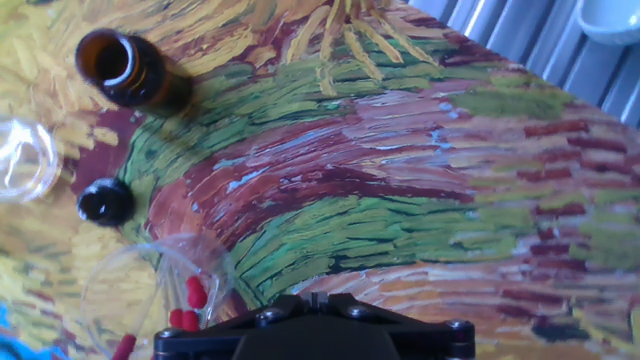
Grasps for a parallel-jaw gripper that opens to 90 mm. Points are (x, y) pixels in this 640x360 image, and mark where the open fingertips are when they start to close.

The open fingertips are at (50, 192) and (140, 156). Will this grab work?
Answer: No

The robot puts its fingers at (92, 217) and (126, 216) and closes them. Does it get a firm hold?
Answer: No

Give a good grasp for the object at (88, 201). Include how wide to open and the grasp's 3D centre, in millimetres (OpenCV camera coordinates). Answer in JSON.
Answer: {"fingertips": [[102, 250], [112, 154]], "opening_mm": 86, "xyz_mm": [-191, 24, 403]}

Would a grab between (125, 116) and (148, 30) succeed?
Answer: Yes

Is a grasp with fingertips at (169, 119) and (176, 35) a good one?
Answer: No

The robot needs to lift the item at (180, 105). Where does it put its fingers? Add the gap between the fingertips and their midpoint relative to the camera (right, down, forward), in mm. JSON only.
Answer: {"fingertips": [[107, 116], [155, 28]], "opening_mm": 75, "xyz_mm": [-144, -77, 341]}

